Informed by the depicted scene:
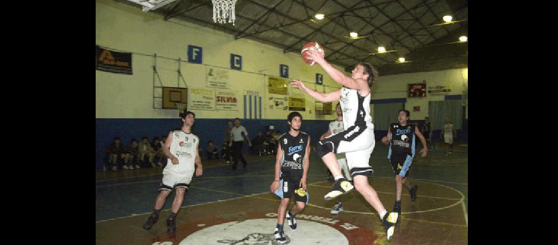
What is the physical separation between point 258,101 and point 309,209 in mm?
16698

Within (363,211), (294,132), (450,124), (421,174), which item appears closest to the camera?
(294,132)

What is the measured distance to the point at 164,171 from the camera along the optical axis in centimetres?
618

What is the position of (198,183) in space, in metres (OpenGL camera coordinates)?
(-2.47, -1.88, -11.28)

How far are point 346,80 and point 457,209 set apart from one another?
15.8 ft

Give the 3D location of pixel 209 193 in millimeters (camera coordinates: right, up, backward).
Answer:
(-1795, -1847, -9497)

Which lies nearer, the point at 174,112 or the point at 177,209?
the point at 177,209

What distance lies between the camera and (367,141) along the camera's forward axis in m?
4.54

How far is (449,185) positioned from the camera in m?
10.4

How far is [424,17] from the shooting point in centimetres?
2591

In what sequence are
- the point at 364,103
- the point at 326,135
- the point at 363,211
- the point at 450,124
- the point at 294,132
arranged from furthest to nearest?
the point at 450,124, the point at 326,135, the point at 363,211, the point at 294,132, the point at 364,103

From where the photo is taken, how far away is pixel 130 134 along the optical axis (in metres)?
16.7

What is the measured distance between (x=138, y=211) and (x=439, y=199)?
6.63 m

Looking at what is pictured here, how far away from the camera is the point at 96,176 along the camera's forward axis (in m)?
13.0

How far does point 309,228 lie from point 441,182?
6.51 meters

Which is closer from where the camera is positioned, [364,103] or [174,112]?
[364,103]

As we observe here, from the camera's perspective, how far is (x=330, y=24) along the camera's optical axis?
2394 cm

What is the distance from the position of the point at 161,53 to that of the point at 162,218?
1277 cm

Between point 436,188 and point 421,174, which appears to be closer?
point 436,188

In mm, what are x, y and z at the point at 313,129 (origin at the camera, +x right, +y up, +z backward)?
(2774, -587, -29370)

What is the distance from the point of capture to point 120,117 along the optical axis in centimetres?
1625

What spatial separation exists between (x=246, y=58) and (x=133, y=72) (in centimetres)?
781

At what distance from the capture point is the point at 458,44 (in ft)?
98.3
